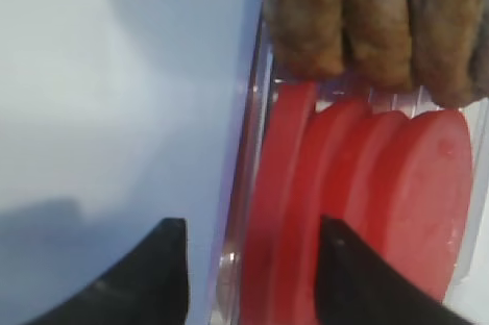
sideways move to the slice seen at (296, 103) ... Right: 1.1 centimeters.
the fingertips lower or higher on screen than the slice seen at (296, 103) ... Lower.
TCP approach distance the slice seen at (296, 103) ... 3.2 centimeters.
